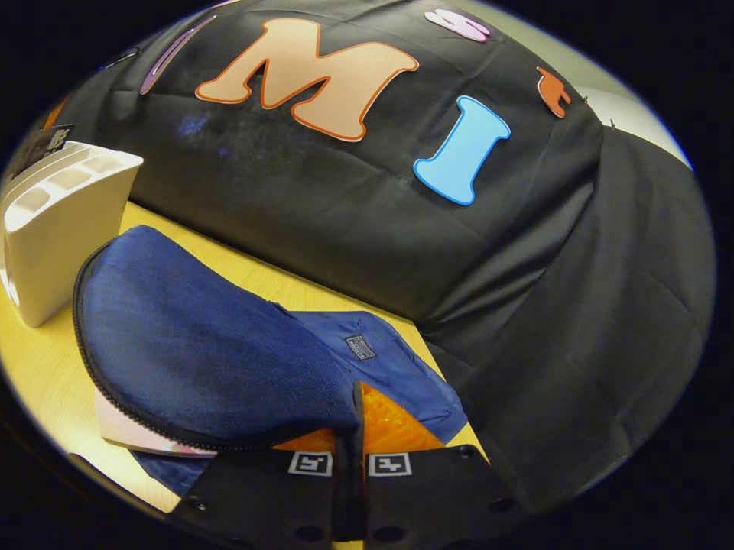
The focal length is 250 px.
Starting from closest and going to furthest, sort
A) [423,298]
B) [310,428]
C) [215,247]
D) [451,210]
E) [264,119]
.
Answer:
1. [310,428]
2. [264,119]
3. [215,247]
4. [451,210]
5. [423,298]

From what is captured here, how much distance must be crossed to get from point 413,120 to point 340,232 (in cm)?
32.3

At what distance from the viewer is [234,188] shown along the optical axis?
1.373 ft

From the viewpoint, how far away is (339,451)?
72 millimetres

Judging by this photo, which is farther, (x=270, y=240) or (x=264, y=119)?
(x=270, y=240)

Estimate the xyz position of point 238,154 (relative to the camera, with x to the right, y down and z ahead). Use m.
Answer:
(-0.249, -0.275, 0.383)

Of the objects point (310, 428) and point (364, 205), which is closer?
point (310, 428)

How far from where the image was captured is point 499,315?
0.680 metres

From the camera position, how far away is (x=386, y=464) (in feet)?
0.195

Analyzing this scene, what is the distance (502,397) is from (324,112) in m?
0.976

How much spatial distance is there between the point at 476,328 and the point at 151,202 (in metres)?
0.986

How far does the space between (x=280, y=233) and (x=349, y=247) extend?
14.9 cm

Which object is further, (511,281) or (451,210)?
(511,281)

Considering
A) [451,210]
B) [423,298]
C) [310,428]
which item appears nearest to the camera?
[310,428]

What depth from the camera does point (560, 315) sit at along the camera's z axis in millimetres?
560

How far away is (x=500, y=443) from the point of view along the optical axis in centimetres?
51.1

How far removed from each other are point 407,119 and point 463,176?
19.1 cm

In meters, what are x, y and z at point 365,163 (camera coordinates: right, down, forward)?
(-0.001, -0.252, 0.444)

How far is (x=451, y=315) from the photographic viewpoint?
0.662m

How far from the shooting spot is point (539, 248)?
60.6 cm

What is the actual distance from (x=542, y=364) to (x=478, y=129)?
0.743 meters

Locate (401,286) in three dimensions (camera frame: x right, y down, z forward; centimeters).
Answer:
(8.5, 3.1, 59.6)

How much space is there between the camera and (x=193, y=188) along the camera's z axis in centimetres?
40.1
